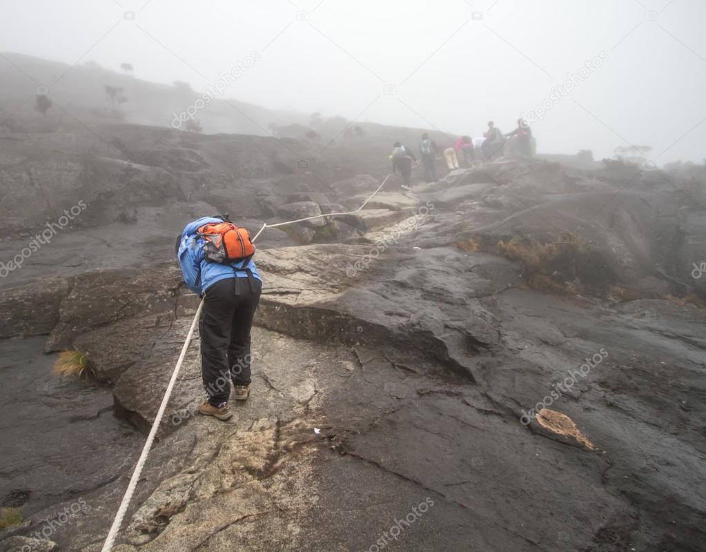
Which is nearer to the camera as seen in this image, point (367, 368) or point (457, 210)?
point (367, 368)

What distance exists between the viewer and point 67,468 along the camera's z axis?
13.3 feet

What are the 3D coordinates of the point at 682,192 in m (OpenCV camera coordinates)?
(12.73, -3.23, 13.63)

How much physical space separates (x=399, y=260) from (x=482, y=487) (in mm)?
6144

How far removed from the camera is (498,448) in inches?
161

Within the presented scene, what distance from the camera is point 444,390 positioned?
5.14 m

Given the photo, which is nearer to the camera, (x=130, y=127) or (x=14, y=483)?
(x=14, y=483)

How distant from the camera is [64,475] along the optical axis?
13.0ft

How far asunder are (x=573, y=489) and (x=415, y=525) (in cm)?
174

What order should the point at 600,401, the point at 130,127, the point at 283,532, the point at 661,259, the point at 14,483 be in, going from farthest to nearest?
1. the point at 130,127
2. the point at 661,259
3. the point at 600,401
4. the point at 14,483
5. the point at 283,532

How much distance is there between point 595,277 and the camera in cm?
923

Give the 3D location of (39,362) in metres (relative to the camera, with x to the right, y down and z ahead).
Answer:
(-5.17, 1.43, 5.84)

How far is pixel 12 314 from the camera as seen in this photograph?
638cm

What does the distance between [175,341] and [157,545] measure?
3.44m

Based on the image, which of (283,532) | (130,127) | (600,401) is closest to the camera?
(283,532)

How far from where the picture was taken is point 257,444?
404 cm

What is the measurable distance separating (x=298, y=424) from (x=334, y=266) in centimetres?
459

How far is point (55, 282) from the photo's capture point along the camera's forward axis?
6793 millimetres

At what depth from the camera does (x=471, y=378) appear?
17.5 ft

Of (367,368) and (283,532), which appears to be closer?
(283,532)

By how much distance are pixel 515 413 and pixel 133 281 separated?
696 centimetres

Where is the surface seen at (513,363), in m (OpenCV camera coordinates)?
(2.60, 1.42, 5.73)

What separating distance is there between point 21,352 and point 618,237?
14.5m
